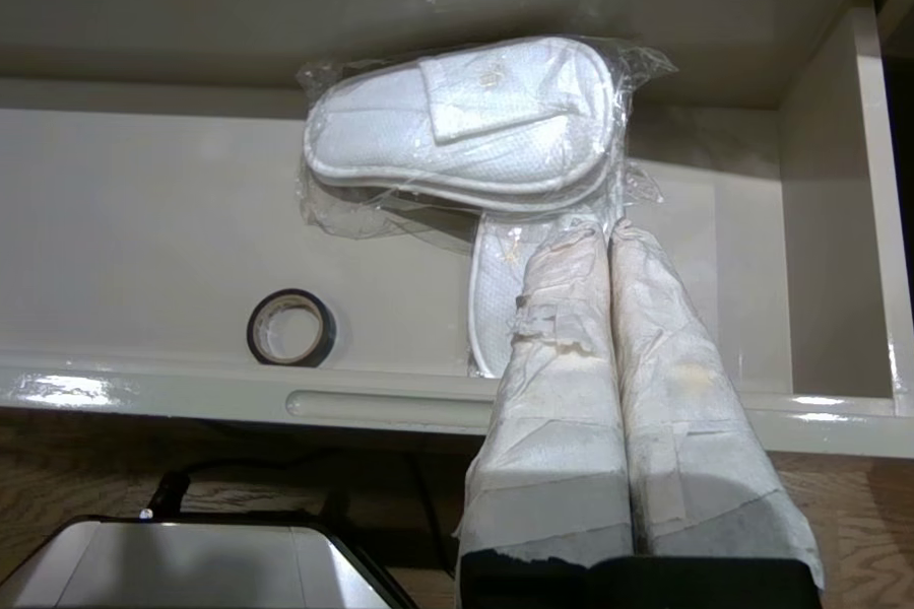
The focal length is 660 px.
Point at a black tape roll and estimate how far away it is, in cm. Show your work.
Pixel: (285, 299)
Endpoints: (248, 325), (335, 329)
Size in pixels = √((335 - 248)² + (329 - 325)²) = 87 px
True size ≈ 6.7 cm
Distance from the camera = focal length × true size / size in pixels = 660 × 6.7 / 87 = 50.8 cm
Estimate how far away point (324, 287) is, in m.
0.516
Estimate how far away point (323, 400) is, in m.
0.312
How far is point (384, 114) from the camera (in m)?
0.489
